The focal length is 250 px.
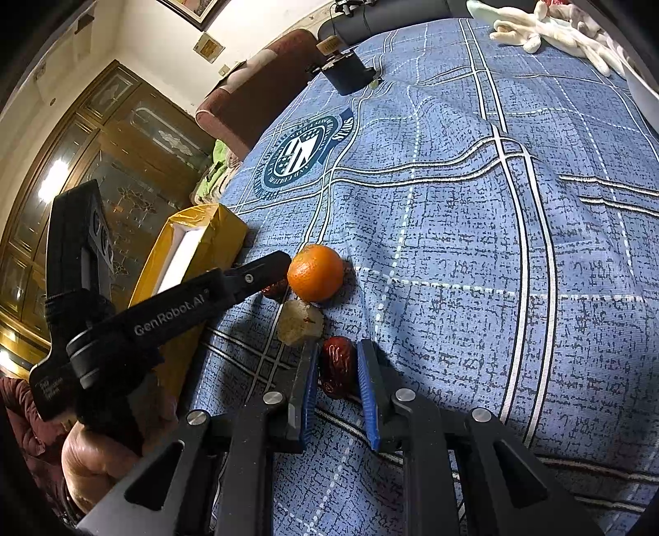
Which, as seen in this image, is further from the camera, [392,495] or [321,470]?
[321,470]

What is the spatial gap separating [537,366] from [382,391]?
67 mm

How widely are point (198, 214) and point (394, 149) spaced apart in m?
0.249

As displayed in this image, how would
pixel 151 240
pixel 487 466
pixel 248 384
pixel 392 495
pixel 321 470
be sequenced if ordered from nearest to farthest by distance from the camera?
pixel 487 466 < pixel 392 495 < pixel 321 470 < pixel 248 384 < pixel 151 240

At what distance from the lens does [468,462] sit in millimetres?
53

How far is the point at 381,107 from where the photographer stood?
208 mm

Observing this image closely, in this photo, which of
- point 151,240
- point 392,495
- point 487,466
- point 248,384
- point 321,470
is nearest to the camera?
point 487,466

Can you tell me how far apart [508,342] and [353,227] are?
0.367 feet

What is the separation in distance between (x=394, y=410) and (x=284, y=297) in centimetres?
12.2

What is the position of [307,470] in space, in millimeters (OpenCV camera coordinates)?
(-16, 103, 113)

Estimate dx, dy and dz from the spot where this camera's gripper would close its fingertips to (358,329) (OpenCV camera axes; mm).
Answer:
(10, -12, 5)

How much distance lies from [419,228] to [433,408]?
10.0 centimetres

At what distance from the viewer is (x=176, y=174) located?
2.406 meters

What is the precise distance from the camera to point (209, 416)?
66 mm

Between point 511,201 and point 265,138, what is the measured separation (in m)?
0.376

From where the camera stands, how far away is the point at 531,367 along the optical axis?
77 millimetres

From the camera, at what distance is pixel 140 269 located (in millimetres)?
2323

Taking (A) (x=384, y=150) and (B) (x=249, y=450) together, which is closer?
(B) (x=249, y=450)

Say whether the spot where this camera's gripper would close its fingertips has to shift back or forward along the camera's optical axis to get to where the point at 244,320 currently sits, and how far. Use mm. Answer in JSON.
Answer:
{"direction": "forward", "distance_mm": 67}

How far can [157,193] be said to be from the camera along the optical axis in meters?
2.290

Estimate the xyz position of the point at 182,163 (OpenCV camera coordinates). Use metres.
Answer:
(-1.877, -1.466, 2.426)

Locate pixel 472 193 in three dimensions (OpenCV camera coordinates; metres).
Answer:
(0.078, -0.052, 0.125)

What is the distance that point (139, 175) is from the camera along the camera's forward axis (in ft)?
6.740

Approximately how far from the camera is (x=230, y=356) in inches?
7.47

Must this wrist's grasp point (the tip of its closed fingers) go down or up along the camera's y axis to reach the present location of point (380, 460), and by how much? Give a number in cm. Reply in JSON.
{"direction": "down", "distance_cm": 4.5}

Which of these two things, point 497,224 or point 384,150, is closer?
point 497,224

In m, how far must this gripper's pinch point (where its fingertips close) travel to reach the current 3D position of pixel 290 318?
0.035
